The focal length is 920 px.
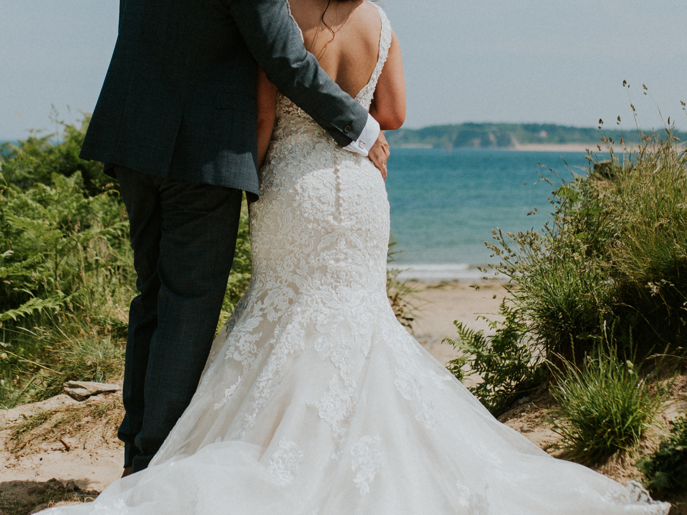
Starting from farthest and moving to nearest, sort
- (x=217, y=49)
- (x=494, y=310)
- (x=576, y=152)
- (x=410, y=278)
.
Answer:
(x=410, y=278), (x=494, y=310), (x=576, y=152), (x=217, y=49)

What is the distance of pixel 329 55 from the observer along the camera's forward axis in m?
4.00

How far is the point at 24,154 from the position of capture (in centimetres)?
1010

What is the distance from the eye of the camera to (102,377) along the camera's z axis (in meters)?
6.32

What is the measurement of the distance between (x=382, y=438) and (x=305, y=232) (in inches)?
35.1

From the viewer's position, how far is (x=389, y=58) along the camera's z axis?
415 cm

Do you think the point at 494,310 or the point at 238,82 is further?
the point at 494,310

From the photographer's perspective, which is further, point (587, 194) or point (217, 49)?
point (587, 194)

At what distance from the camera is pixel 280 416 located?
3.78m

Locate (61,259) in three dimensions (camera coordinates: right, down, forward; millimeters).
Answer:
(-2285, 7, 7349)

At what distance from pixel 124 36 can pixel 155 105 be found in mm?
362

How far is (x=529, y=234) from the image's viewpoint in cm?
591

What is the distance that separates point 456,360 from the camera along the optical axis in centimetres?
553

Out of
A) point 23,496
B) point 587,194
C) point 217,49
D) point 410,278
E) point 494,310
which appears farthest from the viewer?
point 410,278

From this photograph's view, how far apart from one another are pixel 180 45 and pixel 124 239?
4948mm

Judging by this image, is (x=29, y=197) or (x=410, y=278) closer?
(x=29, y=197)

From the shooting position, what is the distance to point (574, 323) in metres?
5.31

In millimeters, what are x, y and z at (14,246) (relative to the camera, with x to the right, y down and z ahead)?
(-2687, -95, 7388)

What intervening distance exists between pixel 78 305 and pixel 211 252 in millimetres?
3420

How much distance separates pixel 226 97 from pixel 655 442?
2.48 meters

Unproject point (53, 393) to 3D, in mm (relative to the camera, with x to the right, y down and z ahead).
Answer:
(-1949, 901, 6199)

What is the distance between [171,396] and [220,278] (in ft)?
1.80

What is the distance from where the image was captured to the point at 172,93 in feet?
12.6
